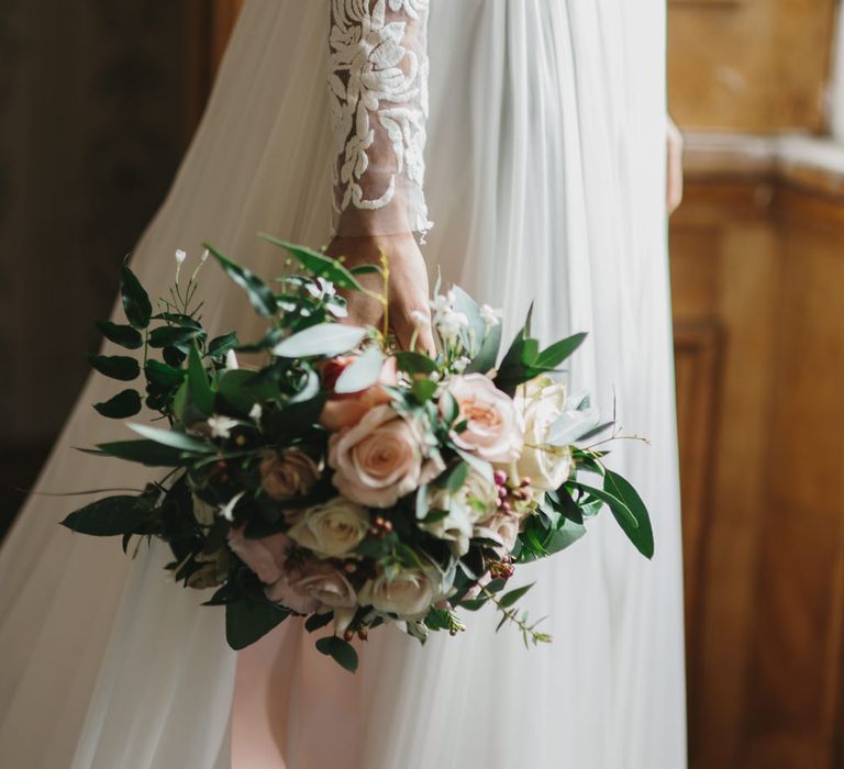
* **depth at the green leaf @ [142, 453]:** 110 cm
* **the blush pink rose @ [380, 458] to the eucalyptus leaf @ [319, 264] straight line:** 14 cm
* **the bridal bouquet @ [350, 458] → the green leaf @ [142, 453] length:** 14 cm
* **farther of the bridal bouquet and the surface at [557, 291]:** The surface at [557, 291]
